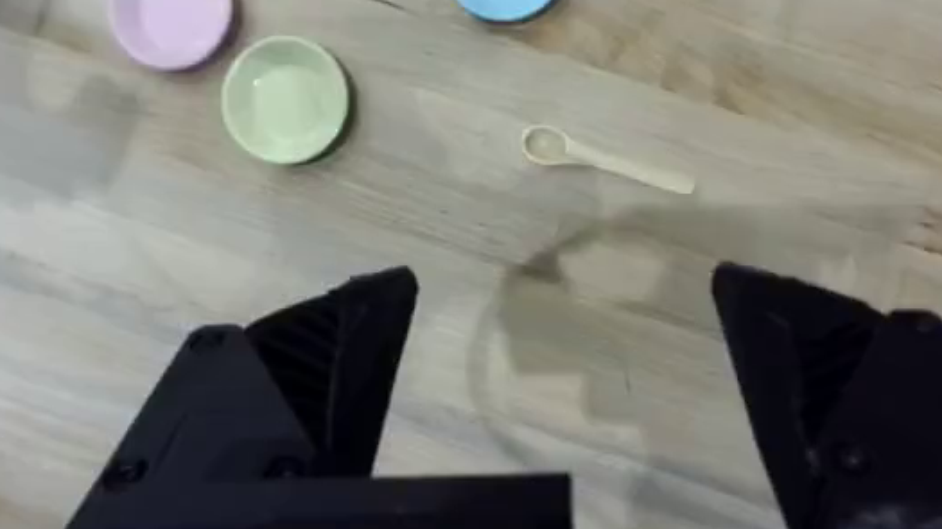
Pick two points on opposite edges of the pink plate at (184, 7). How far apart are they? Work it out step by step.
True size ≈ 7.8 cm
Endpoints: (110, 7), (232, 7)
Size in pixels = 232 - 110 = 122 px
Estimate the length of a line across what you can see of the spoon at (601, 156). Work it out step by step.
True size ≈ 10.1 cm
Endpoints: (523, 140), (683, 174)
Size in pixels = √((683 - 523)² + (174 - 140)²) = 164 px
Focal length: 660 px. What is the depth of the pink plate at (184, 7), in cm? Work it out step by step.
Distance from the camera = focal length · true size / size in pixels = 660 · 7.8 / 122 = 42.2 cm
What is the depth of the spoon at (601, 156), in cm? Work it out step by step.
Distance from the camera = focal length · true size / size in pixels = 660 · 10.1 / 164 = 40.6 cm
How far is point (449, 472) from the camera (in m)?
0.412
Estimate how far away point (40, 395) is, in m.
0.423
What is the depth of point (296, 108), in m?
0.412
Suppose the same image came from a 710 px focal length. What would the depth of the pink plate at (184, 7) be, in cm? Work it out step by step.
Distance from the camera = focal length · true size / size in pixels = 710 · 7.8 / 122 = 45.4 cm
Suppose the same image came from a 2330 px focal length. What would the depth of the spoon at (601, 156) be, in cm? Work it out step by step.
Distance from the camera = focal length · true size / size in pixels = 2330 · 10.1 / 164 = 143.5 cm
